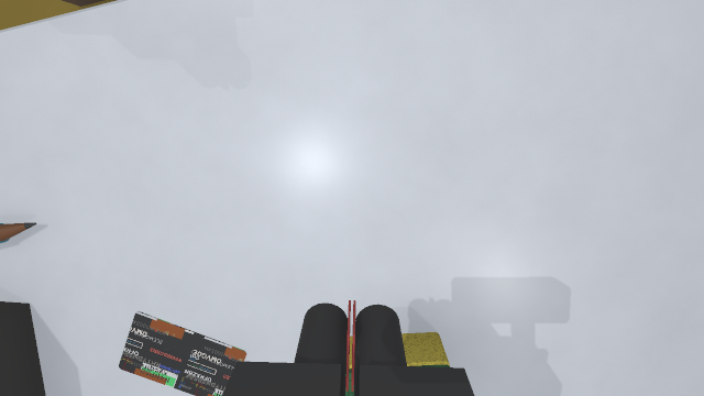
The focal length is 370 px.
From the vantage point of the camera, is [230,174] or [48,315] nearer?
[230,174]

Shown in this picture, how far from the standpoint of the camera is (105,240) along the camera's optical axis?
10.19 inches

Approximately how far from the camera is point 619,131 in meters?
0.23

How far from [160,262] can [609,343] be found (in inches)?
13.00

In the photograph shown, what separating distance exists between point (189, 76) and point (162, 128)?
0.124ft

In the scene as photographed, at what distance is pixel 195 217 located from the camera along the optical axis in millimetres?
253

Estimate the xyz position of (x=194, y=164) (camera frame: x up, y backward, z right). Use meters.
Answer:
(0.022, -0.244, -0.103)

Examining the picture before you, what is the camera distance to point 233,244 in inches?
10.17

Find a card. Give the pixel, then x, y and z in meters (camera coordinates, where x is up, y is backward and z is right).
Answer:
(178, 356), at (-0.120, -0.282, -0.130)

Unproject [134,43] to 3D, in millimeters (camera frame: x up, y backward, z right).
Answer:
(93, -225, -130)

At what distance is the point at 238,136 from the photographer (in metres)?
0.24

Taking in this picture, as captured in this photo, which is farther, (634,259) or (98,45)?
(634,259)

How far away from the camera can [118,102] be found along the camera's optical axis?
0.23 metres

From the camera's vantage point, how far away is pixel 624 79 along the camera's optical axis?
0.23 metres

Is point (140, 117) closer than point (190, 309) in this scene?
Yes

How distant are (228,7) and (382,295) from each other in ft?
0.69

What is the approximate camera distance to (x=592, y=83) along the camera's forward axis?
0.746 feet

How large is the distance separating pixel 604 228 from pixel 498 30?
0.15 m
